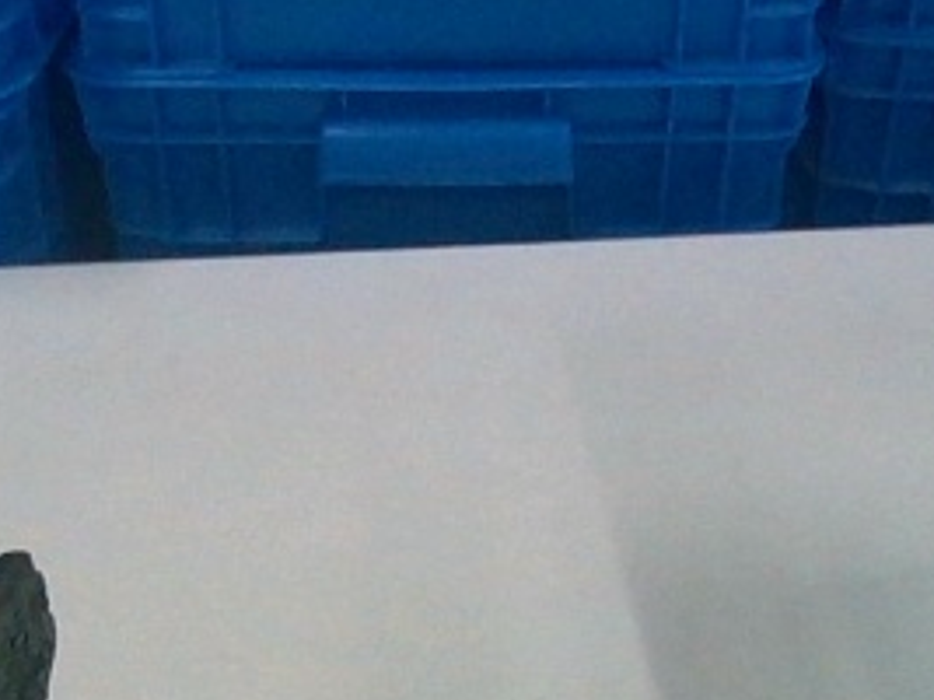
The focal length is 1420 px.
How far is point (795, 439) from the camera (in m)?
0.46
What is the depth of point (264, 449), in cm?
45.4
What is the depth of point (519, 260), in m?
0.55
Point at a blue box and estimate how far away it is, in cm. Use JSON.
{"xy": [299, 162], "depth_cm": 59.2}
